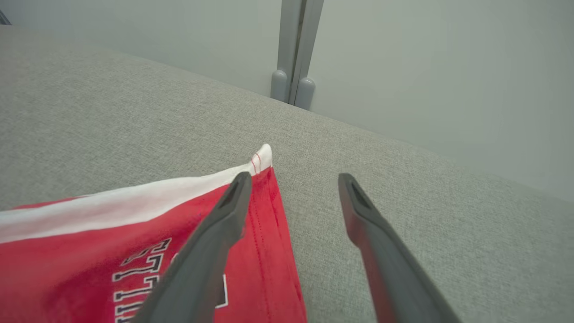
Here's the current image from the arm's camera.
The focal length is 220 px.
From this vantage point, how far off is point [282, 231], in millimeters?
I'd estimate 165 millimeters.

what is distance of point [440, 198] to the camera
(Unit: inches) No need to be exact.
The depth is 8 inches.

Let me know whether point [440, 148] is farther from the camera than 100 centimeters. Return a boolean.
false

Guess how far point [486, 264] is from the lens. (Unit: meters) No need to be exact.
About 0.18 meters from the camera.

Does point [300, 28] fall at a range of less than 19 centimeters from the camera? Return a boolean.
false

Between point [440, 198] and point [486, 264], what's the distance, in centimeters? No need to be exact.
It's about 6 centimeters.

